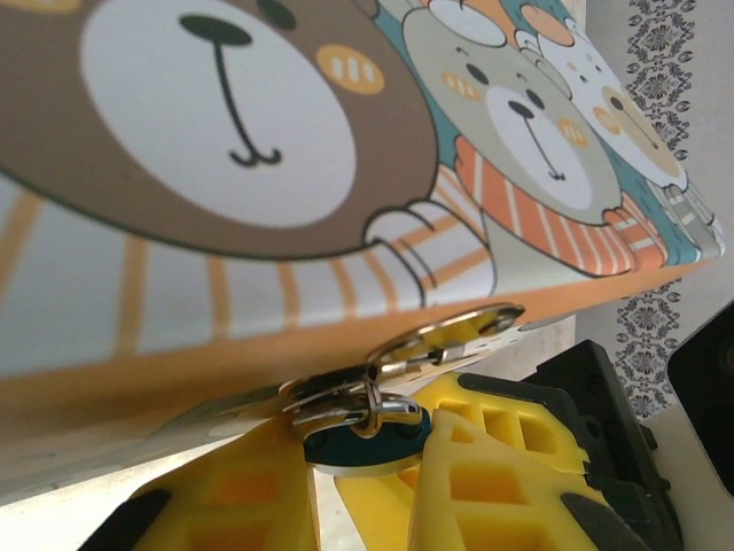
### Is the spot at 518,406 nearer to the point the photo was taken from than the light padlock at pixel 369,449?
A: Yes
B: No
B

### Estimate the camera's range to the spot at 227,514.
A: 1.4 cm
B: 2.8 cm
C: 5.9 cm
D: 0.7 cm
C

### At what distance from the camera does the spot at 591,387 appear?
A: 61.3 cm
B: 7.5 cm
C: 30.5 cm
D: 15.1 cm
D

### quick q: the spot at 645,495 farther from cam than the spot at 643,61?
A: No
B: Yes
A

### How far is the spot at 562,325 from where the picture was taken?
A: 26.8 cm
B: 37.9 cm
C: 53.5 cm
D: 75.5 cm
C

